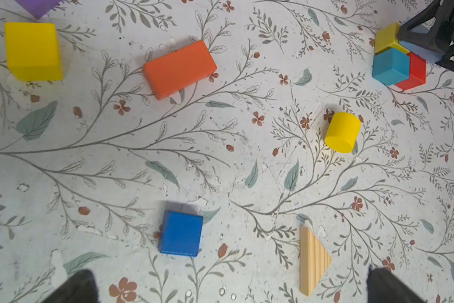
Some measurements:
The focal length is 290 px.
Sweeping your eyes left to right across the picture, which one do you see second, the blue cube located at (181,224) or the yellow cube located at (34,56)?
Answer:
the blue cube
Using a camera frame where z increases straight out from the lens, is the z value of the yellow cylinder located at (345,125) smaller than that of the yellow cube located at (34,56)?
Answer:
no
Making a collage where they overlap and the real depth order is kept, which of the yellow cube located at (34,56) or the yellow cylinder located at (345,125) goes in front?
Answer:
the yellow cube
If the robot visits the yellow cylinder located at (345,125) first and then the yellow cube located at (34,56), which way does it travel between them, right or left?
Answer:
left
If the gripper drifted off the blue cube located at (181,224) and ended up over the yellow cylinder located at (345,125), which way did it drift, right or left?
Answer:
right
